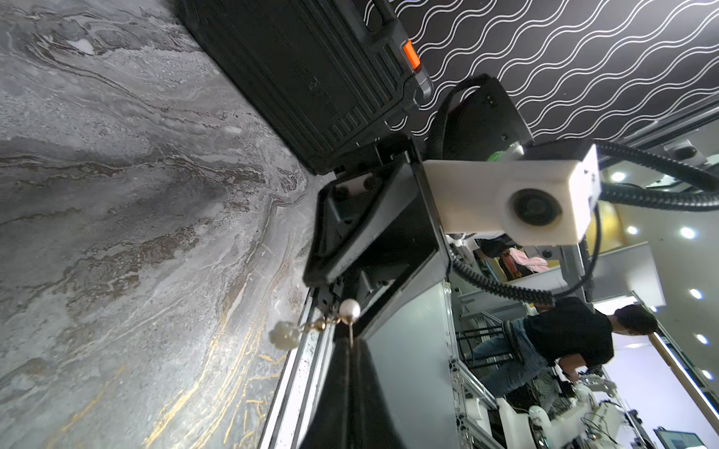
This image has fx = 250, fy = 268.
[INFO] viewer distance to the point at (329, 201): 17.0 centimetres.
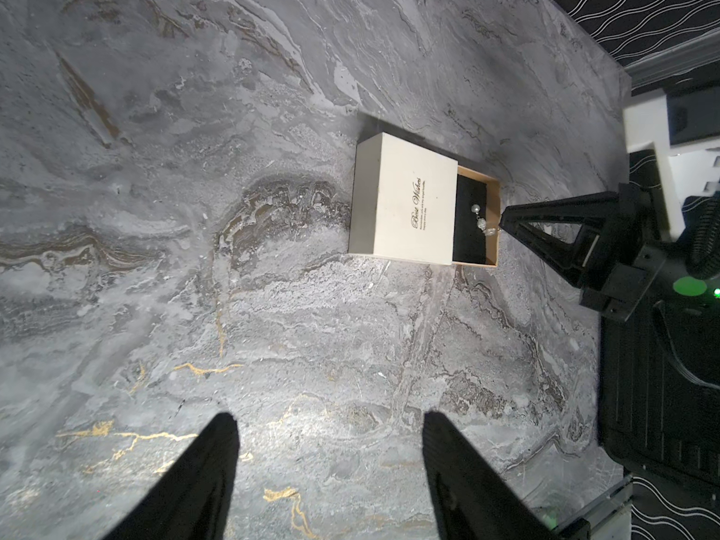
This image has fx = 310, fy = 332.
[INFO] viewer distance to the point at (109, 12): 16.8 centimetres.
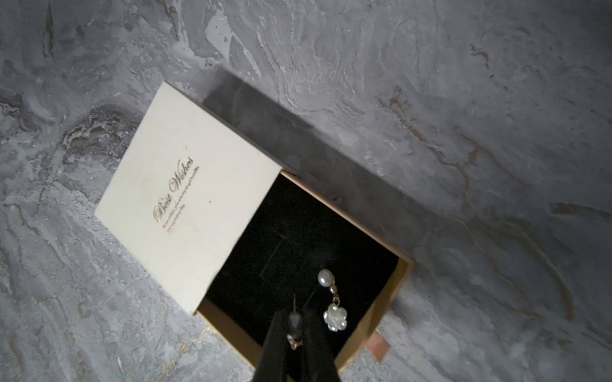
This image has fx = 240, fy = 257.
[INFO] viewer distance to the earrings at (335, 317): 12.3 centimetres.
